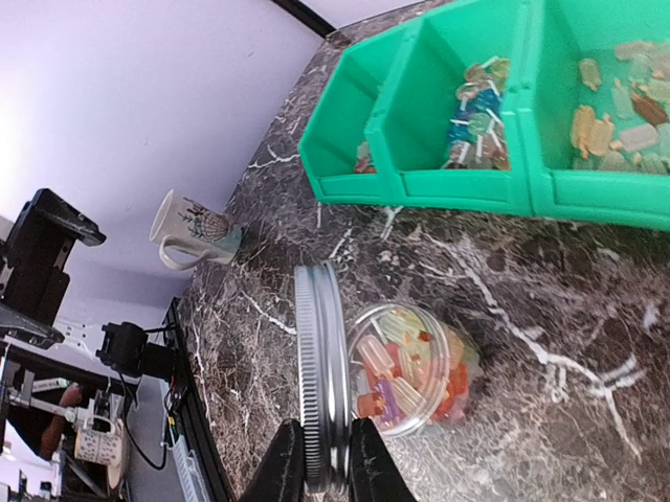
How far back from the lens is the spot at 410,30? about 0.280 metres
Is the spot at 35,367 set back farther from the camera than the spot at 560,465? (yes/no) yes
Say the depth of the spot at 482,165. about 0.258 metres
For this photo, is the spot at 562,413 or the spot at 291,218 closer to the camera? the spot at 562,413
